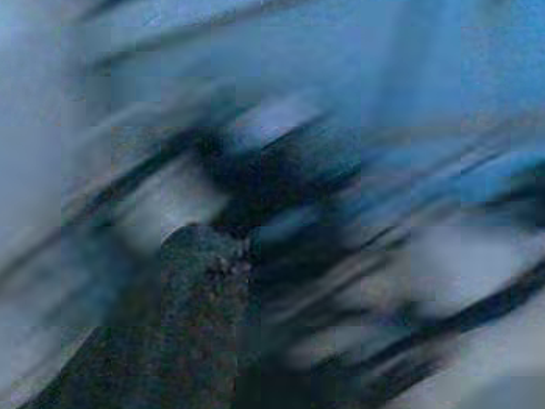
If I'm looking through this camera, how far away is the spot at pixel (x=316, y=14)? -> Approx. 18.8 inches.
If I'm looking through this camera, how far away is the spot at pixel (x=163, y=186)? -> Approx. 16.7 inches.
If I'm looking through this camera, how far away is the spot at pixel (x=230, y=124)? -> Approx. 17.3 inches.
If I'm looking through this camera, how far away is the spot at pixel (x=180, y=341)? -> Approx. 3.0 inches.
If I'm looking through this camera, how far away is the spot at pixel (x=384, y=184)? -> Approx. 18.0 inches.
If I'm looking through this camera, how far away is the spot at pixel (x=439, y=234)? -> Approx. 16.4 inches.
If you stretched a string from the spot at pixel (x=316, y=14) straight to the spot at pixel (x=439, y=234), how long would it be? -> Approx. 7.6 inches.
